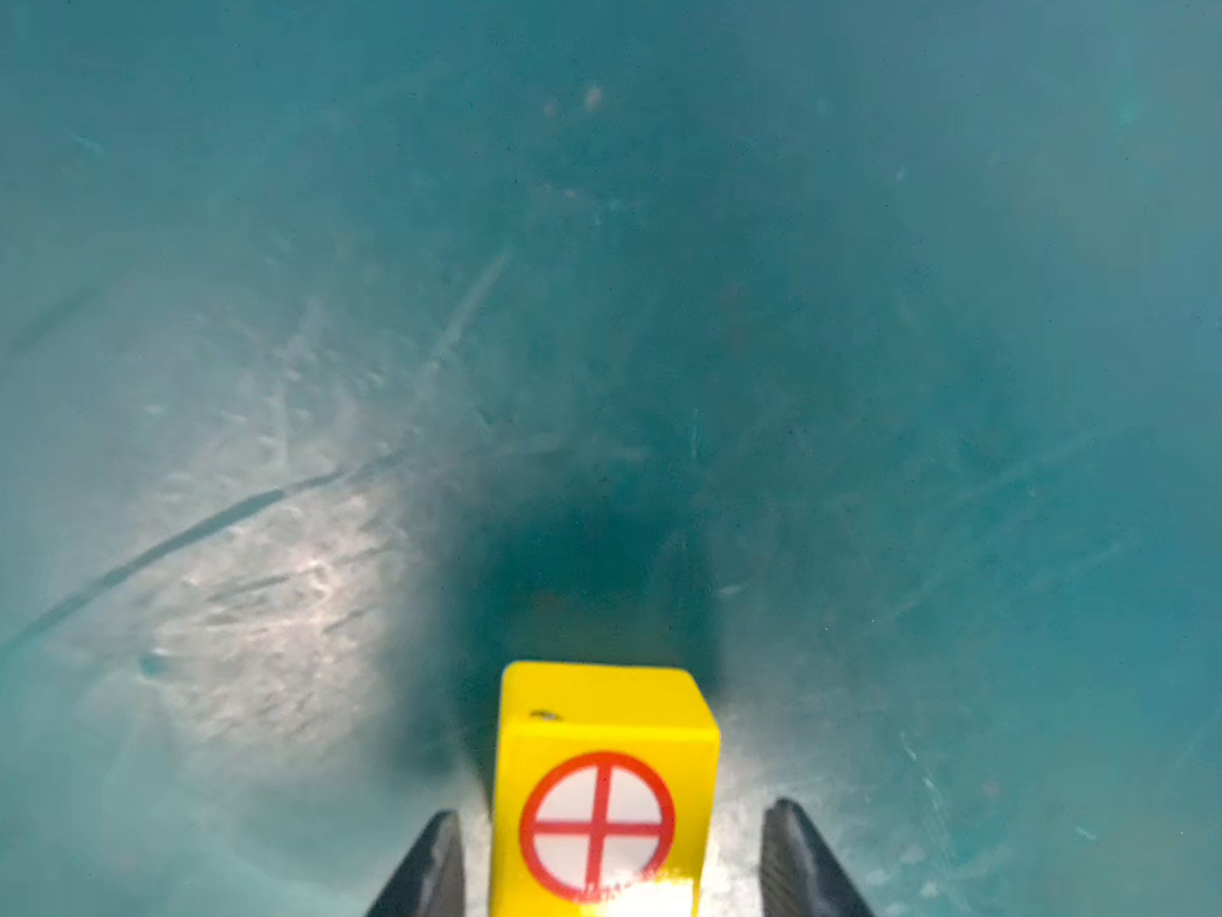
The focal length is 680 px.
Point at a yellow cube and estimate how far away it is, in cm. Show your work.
Pixel: (605, 755)
Edges: (494, 796), (712, 808)
Size in pixels = √((712 − 494)² + (808 − 796)²) = 218 px
Actual size ≈ 2.8 cm
Distance = focal length × actual size / size in pixels = 680 × 2.8 / 218 = 8.7 cm
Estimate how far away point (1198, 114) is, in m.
0.105
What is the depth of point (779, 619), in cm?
10.8
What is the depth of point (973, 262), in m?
0.103
